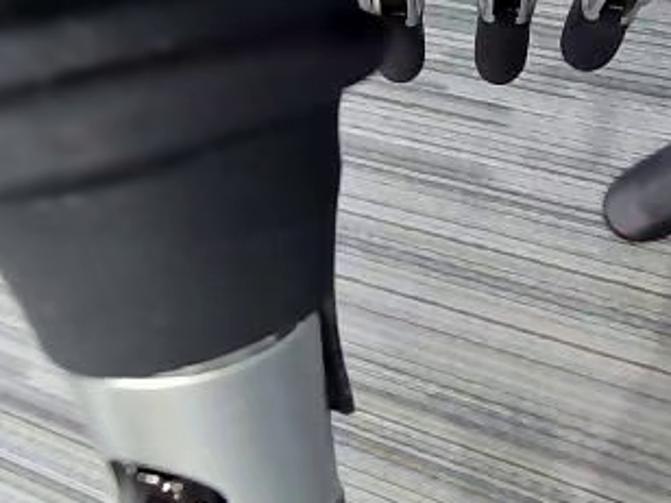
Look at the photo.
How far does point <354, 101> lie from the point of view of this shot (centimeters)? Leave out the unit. 65.7
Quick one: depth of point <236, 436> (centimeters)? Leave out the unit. 6.2
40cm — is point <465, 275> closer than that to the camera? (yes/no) No.
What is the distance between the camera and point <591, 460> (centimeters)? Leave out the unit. 56.5
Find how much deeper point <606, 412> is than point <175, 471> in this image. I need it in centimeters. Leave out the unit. 49.8
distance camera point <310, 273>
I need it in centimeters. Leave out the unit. 6.2
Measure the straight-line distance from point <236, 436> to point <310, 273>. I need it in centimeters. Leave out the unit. 1.6
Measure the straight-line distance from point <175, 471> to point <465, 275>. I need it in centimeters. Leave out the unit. 56.5
